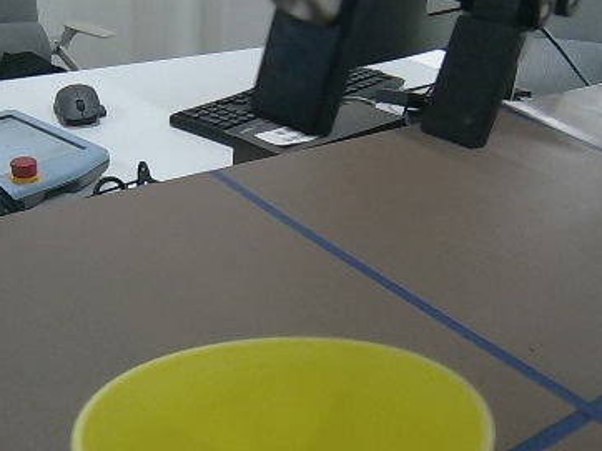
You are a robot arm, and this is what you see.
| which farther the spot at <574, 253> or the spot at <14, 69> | spot at <14, 69> |
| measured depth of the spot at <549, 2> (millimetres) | 264 |
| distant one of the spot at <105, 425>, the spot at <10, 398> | spot at <10, 398> |
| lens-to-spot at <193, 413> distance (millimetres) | 161 |
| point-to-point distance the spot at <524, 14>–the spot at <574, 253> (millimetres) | 406 |
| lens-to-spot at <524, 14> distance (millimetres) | 262 |
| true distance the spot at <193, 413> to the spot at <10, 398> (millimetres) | 289 |
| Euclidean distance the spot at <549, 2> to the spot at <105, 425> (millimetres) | 202 |
